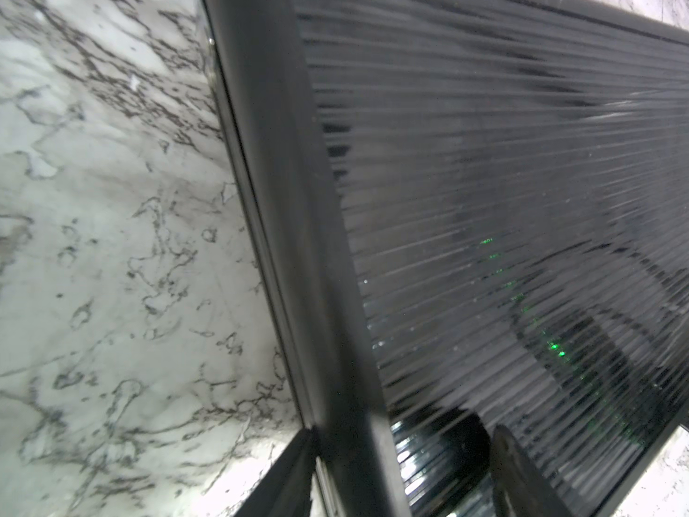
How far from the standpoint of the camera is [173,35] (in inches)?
4.37

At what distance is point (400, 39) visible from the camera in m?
0.08

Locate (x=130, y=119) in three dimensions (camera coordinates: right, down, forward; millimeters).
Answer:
(-63, -39, 107)

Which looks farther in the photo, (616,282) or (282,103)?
(616,282)

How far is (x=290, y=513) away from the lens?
2.95 inches

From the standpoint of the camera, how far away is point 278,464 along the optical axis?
0.269 feet

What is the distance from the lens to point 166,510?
0.352ft

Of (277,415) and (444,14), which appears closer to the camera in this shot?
(444,14)

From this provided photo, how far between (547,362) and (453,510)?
5.2 centimetres

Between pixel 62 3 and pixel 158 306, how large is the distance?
8.4cm

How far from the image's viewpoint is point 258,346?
117 mm

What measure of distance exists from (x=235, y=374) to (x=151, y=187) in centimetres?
6.2

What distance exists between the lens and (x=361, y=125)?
7.8 cm

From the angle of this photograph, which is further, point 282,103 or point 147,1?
point 147,1

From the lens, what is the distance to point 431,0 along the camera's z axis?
3.34 inches

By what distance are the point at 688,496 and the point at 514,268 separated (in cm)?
42.7

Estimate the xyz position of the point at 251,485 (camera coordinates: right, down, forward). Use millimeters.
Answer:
(-31, 74, 115)

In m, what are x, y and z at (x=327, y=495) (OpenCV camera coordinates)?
(-0.004, 0.055, 0.079)

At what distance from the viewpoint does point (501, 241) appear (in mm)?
91

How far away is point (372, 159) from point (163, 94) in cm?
7.6

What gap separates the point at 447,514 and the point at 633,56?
185 mm
